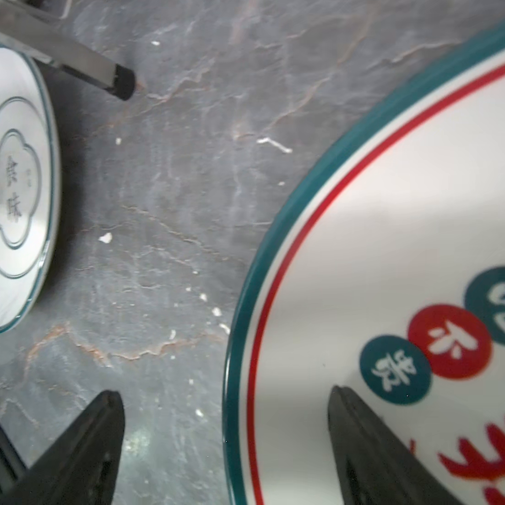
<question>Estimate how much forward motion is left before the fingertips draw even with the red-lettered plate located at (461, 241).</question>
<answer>7 mm</answer>
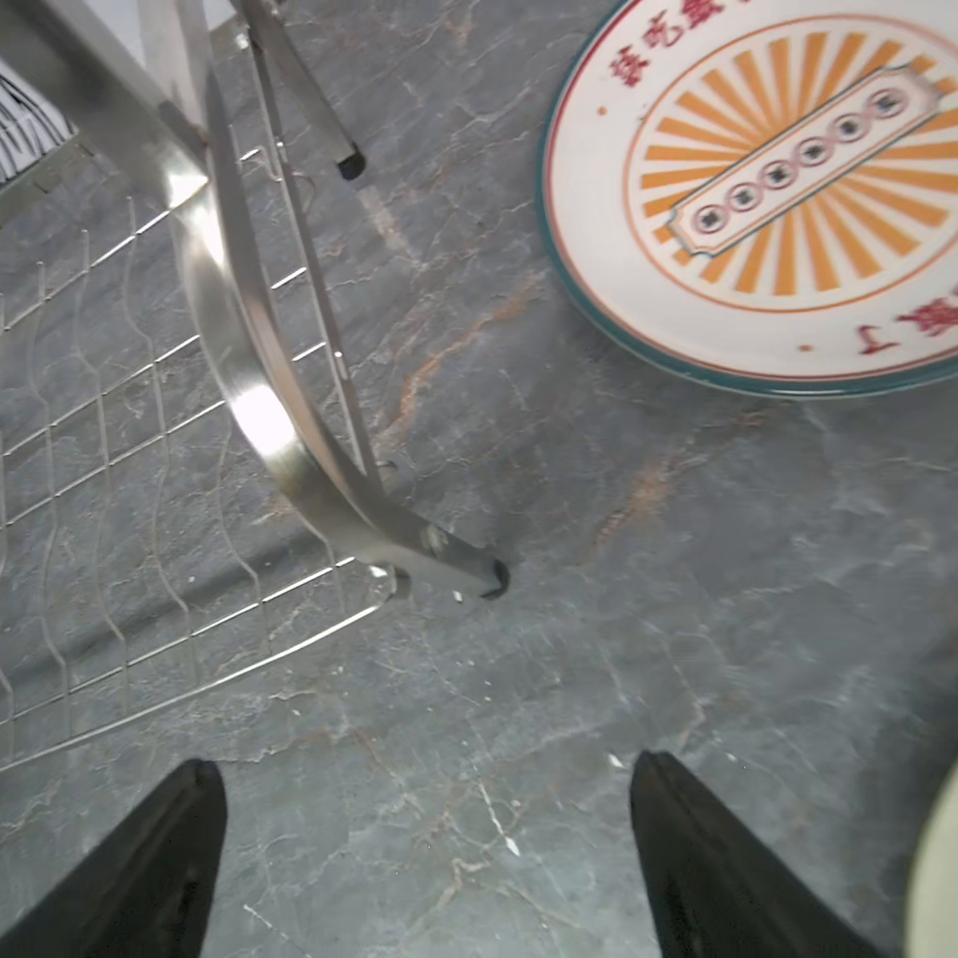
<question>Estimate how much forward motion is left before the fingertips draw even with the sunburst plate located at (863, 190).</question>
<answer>159 mm</answer>
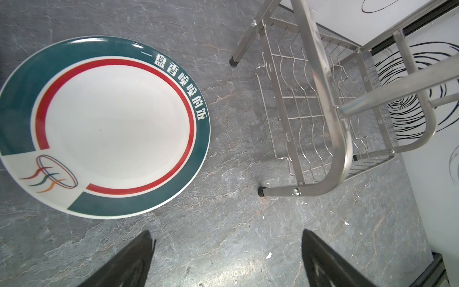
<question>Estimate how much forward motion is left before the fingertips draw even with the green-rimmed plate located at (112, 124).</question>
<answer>125 mm</answer>
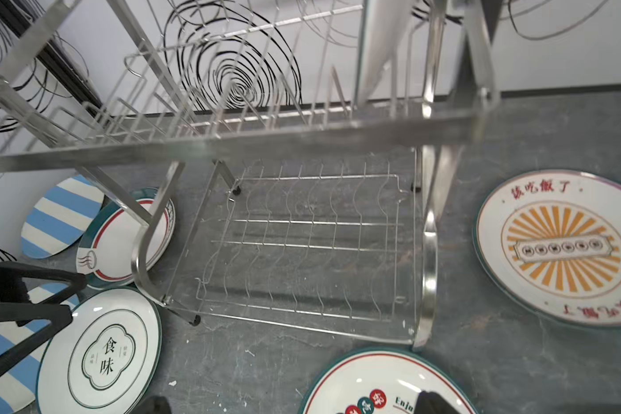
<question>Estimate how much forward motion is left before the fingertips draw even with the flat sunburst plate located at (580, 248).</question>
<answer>246 mm</answer>
